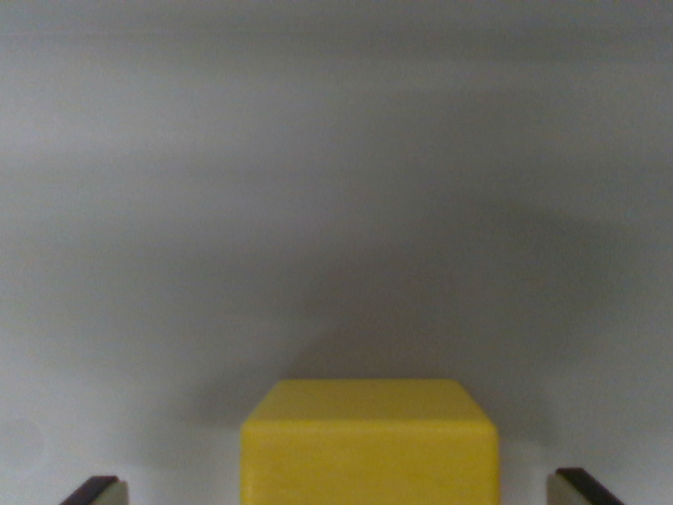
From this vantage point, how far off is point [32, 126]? In this image, the depth of point [32, 126] is roughly 150 mm.
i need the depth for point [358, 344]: The distance between the camera and point [358, 344] comes out to 150 mm.
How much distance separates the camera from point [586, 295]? The distance between the lens and point [586, 295] is 148 mm.
